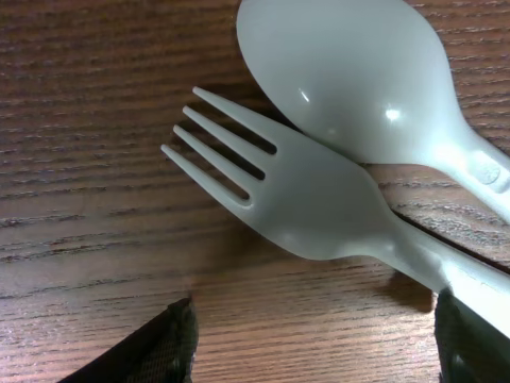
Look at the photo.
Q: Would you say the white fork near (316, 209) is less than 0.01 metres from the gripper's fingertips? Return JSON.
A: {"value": false}
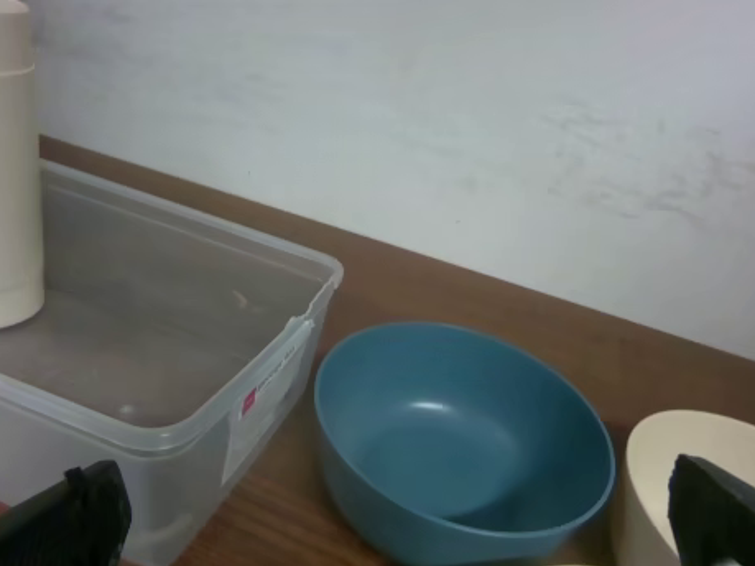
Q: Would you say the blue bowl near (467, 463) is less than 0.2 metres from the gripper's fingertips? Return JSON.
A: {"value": false}
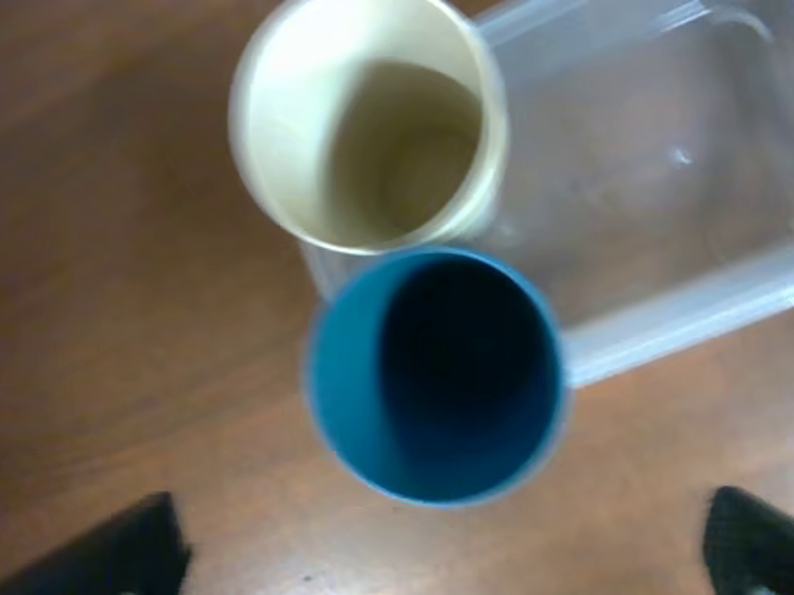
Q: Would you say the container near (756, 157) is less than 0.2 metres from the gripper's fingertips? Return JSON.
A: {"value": false}
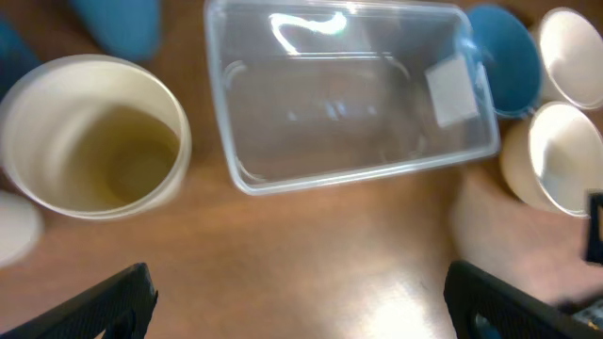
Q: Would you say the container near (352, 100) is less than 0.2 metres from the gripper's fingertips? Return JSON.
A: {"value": false}
